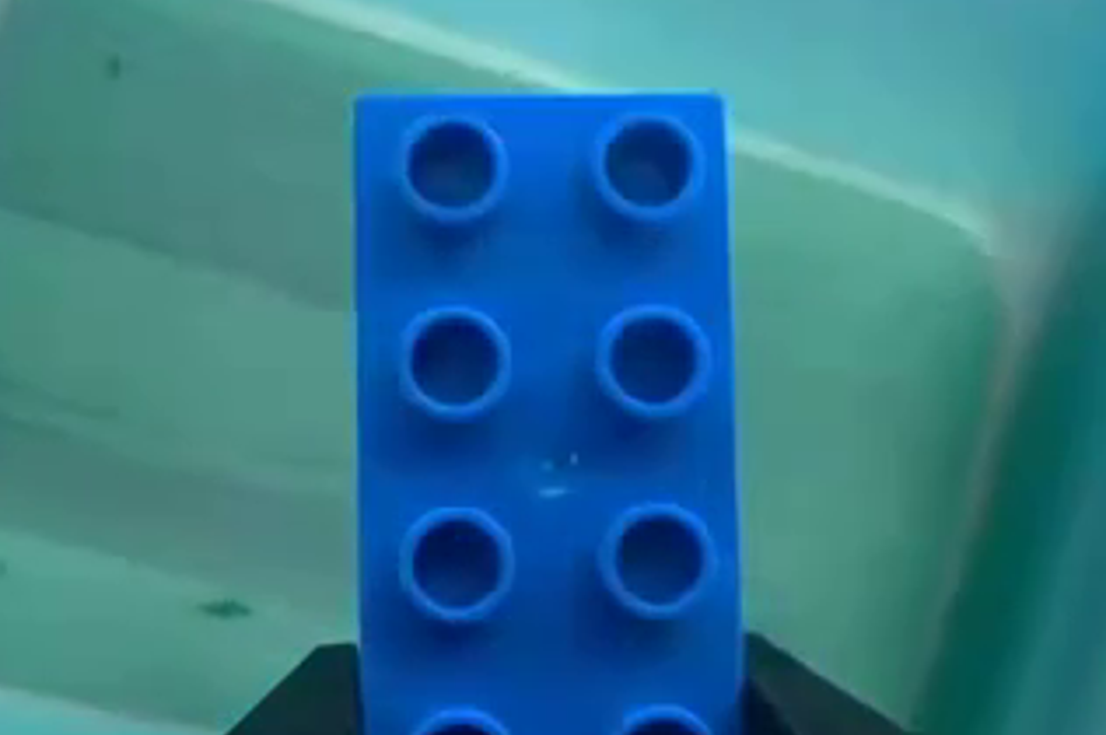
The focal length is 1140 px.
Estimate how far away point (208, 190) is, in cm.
17.0
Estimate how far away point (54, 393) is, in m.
0.169
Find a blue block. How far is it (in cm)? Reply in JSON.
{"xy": [544, 267], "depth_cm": 9.4}
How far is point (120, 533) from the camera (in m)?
0.173
